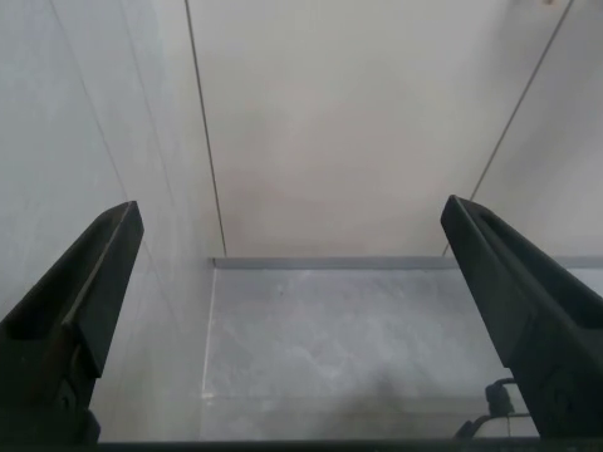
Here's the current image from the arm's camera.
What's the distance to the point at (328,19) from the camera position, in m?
0.418 meters.
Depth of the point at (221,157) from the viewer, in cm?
54.1 centimeters.
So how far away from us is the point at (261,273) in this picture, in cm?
85.1 centimeters.
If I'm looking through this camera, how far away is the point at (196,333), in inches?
25.6 inches.
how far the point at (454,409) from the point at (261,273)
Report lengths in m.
0.426 meters.
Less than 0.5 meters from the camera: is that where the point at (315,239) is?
Nope.
